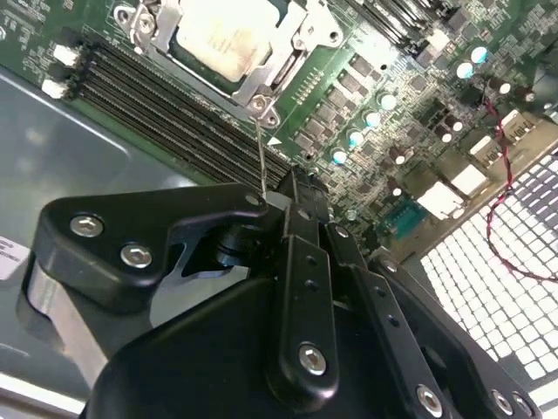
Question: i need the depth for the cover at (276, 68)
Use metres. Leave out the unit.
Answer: 0.183

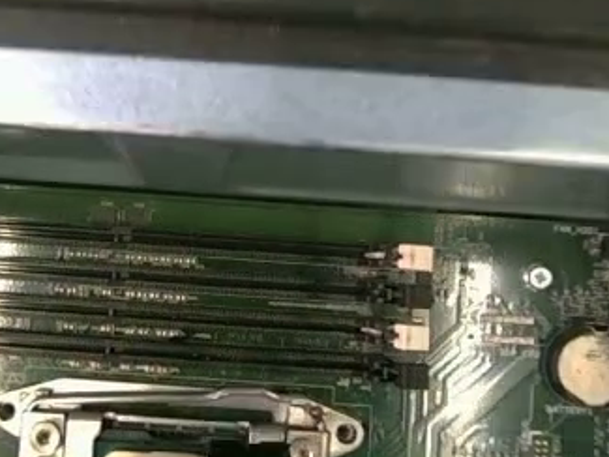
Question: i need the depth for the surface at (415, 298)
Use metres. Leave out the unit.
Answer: 0.199

